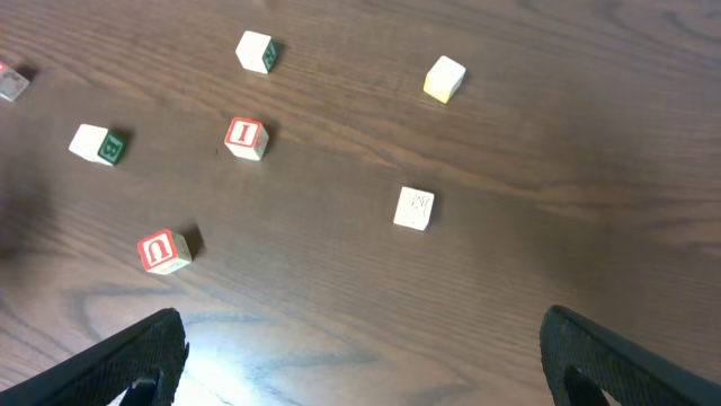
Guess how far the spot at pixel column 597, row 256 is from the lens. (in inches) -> Approximately 13.6 in.
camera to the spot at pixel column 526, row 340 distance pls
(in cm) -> I'd estimate 32.5 cm.
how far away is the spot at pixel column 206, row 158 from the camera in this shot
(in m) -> I'd estimate 0.389 m.
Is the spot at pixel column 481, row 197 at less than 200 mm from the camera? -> no
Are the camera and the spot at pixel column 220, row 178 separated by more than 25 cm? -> yes
